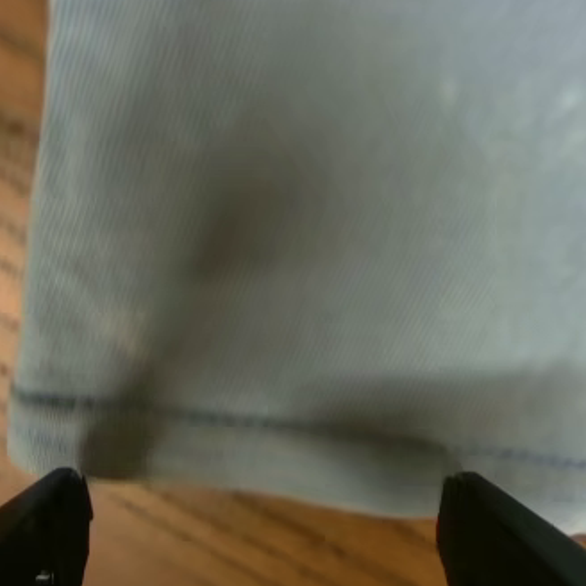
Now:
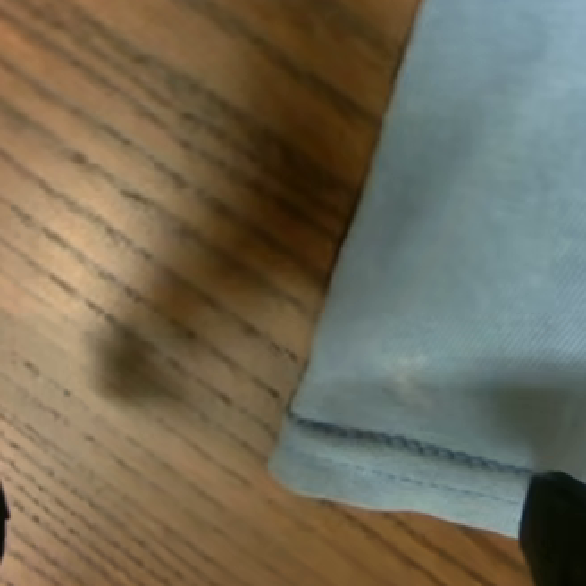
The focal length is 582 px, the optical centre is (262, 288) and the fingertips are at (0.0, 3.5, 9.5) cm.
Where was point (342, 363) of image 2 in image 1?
[52, 325]
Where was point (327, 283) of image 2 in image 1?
[25, 237]
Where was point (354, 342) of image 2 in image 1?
[62, 300]
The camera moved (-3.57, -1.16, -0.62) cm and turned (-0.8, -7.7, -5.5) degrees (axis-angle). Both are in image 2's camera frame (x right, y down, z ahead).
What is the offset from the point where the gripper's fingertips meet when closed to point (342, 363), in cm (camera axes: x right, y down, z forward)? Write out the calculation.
In image 1: (52, 325)
Lens distortion: small
Corrected for the turn = (52, 325) rotated by (0.8, 7.7, 5.5) degrees = (135, 300)
Disparity in x = 135 - 342 = -207 px
Pixels from centre = 135 - 262 = -127 px
Depth = (focal length · move right - pixels from centre · move ahead) / disparity = (582 · (-3.57) - (-127) · (-0.62)) / (-207) = (-2077.74 - 78.74) / (-207) = -2156.48 / (-207) = 10.4 cm
Right of the camera = (x - centre x) · depth / focal length = (342 - 262) · 10.4 / 582 = 1.4 cm
Down from the camera = (y - centre y) · depth / focal length = (363 - 288) · 10.4 / 582 = 1.3 cm
Offset = (right, down, depth) - fingertips = (1.4, 1.3, 10.4) - (0.0, 3.5, 9.5) = (1.4, -2.2, 0.9) cm
Between the fingers? no
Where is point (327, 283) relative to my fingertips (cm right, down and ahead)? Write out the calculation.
In image 1: (25, 237)
Lens distortion: small
Corrected for the turn = (25, 237) rotated by (0.8, 7.7, 5.5) degrees = (118, 213)
Disparity in x = 118 - 327 = -209 px
Pixels from centre = 118 - 262 = -144 px
Depth = (focal length · move right - pixels from centre · move ahead) / disparity = (582 · (-3.57) - (-144) · (-0.62)) / (-209) = (-2077.74 - 89.28) / (-209) = -2167.02 / (-209) = 10.4 cm
Right of the camera = (x - centre x) · depth / focal length = (327 - 262) · 10.4 / 582 = 1.2 cm
Down from the camera = (y - centre y) · depth / focal length = (283 - 288) · 10.4 / 582 = -0.1 cm
Offset = (right, down, depth) - fingertips = (1.2, -0.1, 10.4) - (0.0, 3.5, 9.5) = (1.2, -3.6, 0.9) cm
Between the fingers? no
